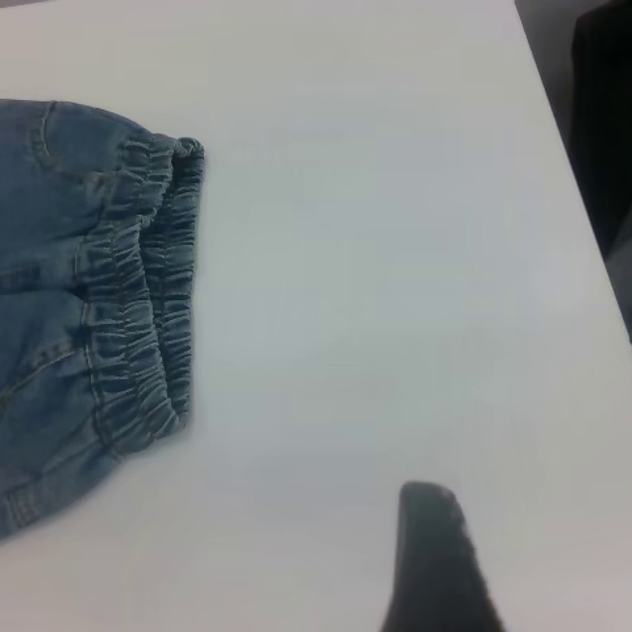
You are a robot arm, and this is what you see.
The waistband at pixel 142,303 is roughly 2.6 in across.
